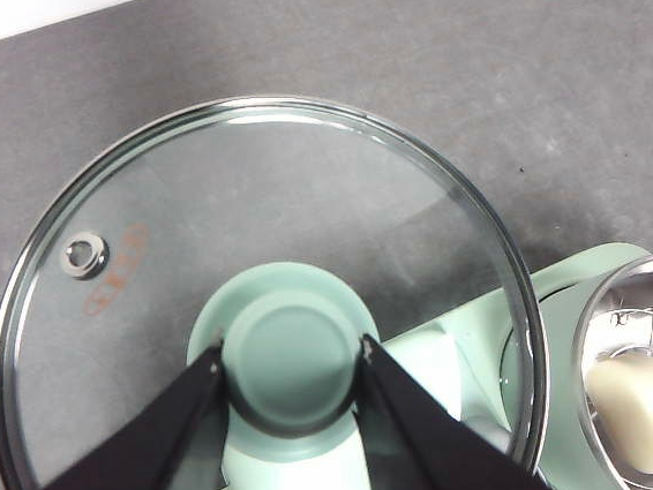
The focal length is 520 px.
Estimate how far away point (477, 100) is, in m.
0.488
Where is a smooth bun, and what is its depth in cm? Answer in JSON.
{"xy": [621, 396], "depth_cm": 30.3}
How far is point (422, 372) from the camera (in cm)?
32.5
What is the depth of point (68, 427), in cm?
37.8
